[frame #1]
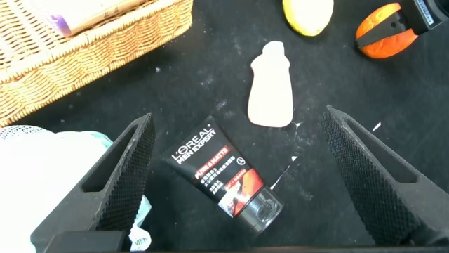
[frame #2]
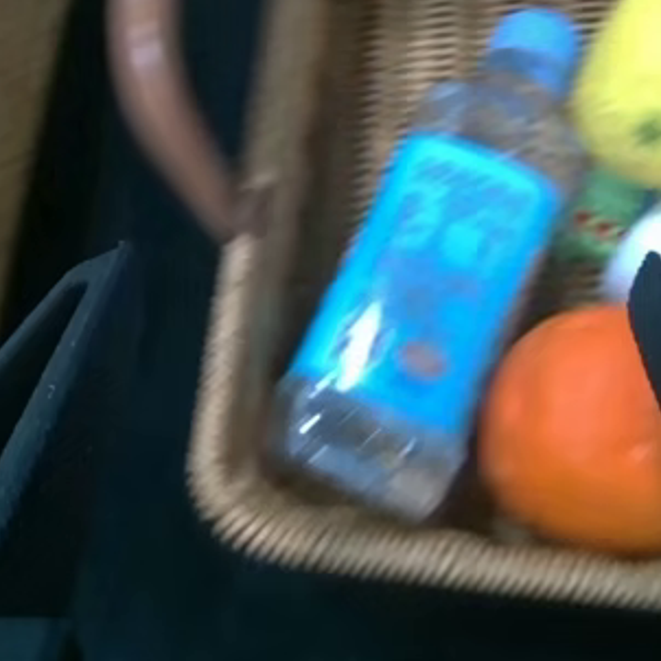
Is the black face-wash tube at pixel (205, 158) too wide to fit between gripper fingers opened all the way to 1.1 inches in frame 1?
yes

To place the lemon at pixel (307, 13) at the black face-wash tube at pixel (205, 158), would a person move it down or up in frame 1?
down

